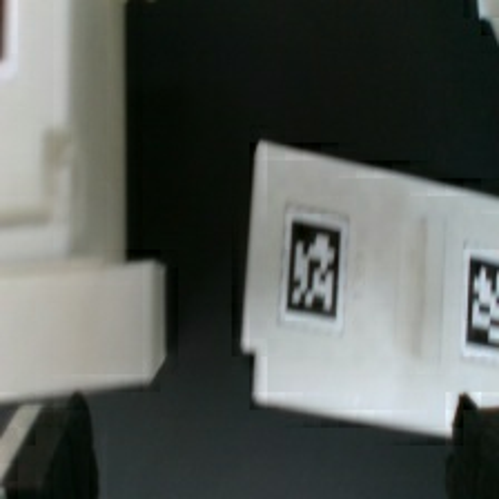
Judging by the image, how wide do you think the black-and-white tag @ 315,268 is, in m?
0.024 m.
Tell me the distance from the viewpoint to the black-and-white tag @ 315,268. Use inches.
5.4 in.
